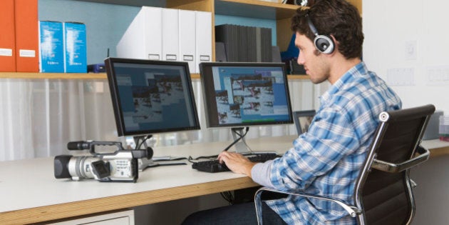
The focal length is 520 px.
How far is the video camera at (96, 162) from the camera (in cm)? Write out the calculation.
Edges: (57, 155), (151, 158)
Actual span ≈ 29.3 cm
Apparent span = √((151 − 57)² + (158 − 155)²) = 94 px
Depth = focal length × actual span / apparent span = 520 × 29.3 / 94 = 162.1 cm
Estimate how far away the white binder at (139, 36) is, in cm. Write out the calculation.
Edges: (144, 6), (144, 59)
Actual span ≈ 26.9 cm
Apparent span = 59 − 6 = 53 px
Depth = focal length × actual span / apparent span = 520 × 26.9 / 53 = 263.9 cm
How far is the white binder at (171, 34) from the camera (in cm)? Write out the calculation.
Edges: (169, 8), (170, 60)
Actual span ≈ 27.0 cm
Apparent span = √((170 − 169)² + (60 − 8)²) = 52 px
Depth = focal length × actual span / apparent span = 520 × 27.0 / 52 = 270.0 cm
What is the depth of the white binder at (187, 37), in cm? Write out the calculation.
Edges: (189, 10), (190, 72)
Actual span ≈ 33.0 cm
Apparent span = √((190 − 189)² + (72 − 10)²) = 62 px
Depth = focal length × actual span / apparent span = 520 × 33.0 / 62 = 276.8 cm
